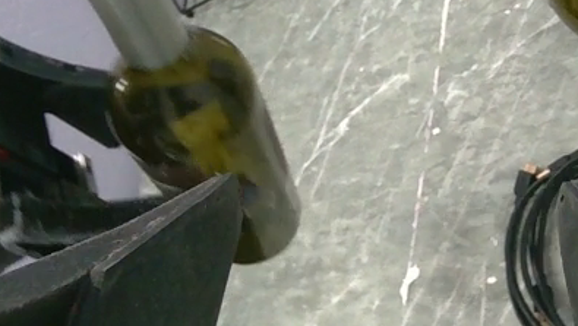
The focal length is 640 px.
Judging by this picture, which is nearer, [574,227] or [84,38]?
[574,227]

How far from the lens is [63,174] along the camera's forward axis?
0.36 m

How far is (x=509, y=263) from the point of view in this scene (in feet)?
1.49

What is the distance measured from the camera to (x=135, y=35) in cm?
27.5

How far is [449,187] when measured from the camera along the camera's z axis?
52.8 cm

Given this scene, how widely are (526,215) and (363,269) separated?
0.17 metres

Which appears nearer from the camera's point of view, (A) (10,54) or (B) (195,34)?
(B) (195,34)

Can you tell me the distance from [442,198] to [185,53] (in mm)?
304

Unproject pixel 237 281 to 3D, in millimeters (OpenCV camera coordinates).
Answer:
(-51, 127, 727)

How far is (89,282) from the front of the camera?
92mm

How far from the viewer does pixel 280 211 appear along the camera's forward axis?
1.271ft

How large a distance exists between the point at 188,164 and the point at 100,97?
3.33 inches

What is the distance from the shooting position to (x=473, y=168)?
51.3 centimetres

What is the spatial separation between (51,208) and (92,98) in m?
0.09

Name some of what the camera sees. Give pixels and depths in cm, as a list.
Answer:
- held bottle (189, 108): 30.8 cm

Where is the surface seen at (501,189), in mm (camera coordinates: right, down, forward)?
(169, 22, 489)

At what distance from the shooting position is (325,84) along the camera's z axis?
0.69m

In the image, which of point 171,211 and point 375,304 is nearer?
point 171,211
